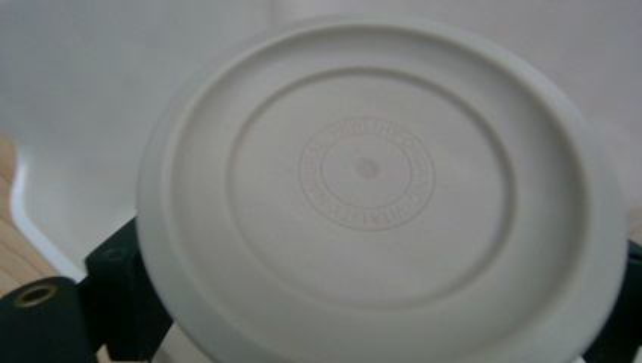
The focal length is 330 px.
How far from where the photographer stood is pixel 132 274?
0.065 meters

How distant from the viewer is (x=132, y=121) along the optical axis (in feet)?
0.429

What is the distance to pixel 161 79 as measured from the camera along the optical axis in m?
0.133

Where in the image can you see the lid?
[379,197]

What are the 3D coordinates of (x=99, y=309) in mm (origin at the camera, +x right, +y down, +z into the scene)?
(-46, 26, 68)

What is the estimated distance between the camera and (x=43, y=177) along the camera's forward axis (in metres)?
0.106

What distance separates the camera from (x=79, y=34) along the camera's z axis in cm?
10.2

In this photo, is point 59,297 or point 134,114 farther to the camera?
point 134,114

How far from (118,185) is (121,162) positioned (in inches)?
0.42

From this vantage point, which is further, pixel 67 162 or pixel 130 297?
pixel 67 162

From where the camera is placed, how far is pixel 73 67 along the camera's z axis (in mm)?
105

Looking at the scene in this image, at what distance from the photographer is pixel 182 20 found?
12.8 cm

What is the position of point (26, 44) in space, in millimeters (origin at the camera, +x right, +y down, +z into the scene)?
(-83, -39, 92)

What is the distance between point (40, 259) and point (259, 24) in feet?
0.480

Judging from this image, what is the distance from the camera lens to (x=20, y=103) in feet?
0.318

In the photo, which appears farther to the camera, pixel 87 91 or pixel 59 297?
pixel 87 91

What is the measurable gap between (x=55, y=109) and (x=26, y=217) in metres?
0.035

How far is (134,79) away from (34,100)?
33 millimetres
